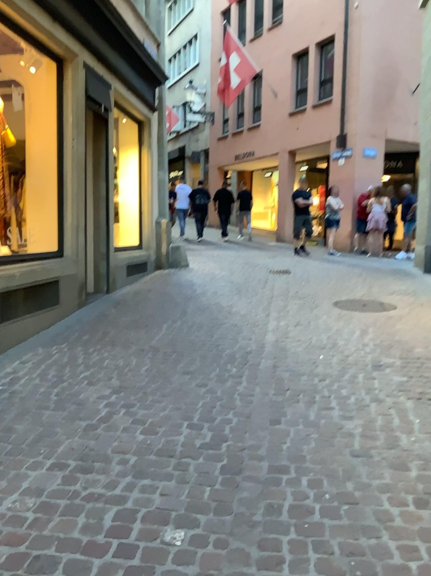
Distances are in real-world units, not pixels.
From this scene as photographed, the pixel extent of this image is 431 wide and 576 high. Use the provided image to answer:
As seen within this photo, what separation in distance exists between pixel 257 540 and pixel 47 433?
4.28ft

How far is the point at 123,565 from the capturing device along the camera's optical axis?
5.96 feet

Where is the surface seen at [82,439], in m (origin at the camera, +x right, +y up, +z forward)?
(-0.67, -0.76, 2.72)

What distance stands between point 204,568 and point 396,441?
4.28 feet

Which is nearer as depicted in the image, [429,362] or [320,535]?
[320,535]

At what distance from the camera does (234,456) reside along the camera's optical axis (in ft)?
8.43

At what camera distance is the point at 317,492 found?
7.38 feet

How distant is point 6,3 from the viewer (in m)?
3.99

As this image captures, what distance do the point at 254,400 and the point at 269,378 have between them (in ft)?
1.38

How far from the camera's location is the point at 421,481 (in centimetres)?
231

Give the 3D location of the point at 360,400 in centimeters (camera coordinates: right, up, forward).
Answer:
(87, -68, 323)

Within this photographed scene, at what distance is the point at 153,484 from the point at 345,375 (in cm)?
180

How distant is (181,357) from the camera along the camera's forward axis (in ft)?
13.4

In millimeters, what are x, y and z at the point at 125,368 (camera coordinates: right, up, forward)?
(-635, -565, 3822)

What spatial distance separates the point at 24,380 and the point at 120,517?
67.2 inches

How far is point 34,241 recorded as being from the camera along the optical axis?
4.88 metres

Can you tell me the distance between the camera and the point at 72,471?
7.85 feet

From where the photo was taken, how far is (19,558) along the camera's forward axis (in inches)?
72.4

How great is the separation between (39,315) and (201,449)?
264cm
